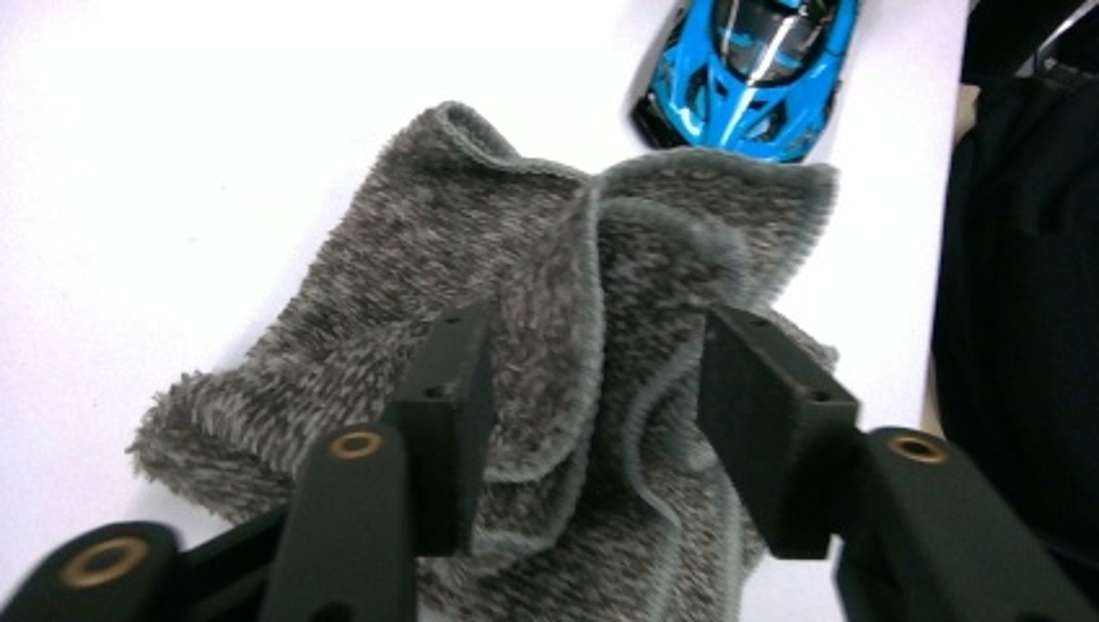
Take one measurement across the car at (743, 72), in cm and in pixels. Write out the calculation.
Real span ≈ 7.1 cm
Endpoints: (655, 61), (838, 84)
Span in the image = √((838 − 655)² + (84 − 61)²) = 184 px
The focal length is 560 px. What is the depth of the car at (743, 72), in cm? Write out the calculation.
Depth = focal length × real span ÷ span in the image = 560 × 7.1 ÷ 184 = 21.6 cm
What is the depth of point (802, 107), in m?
0.21
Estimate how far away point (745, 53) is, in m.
0.21
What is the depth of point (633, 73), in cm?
22.5
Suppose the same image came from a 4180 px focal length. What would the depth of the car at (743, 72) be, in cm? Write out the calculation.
Depth = focal length × real span ÷ span in the image = 4180 × 7.1 ÷ 184 = 161.3 cm
